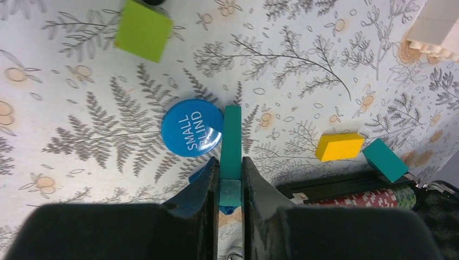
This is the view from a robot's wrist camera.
Input: depth from camera for the blue dealer disc
In metres, please. Digits only.
Output: 0.181
Input: Grasp planning: width of the thin teal toy brick at (383,160) in metres? Digits only.
Output: 0.027
Input: how long is the thin teal toy brick at (383,160)
In metres, please. Digits only.
Output: 0.050
Input: Give me the depth of the thin teal toy brick at (383,160). In metres, please. Digits only.
Output: 0.277
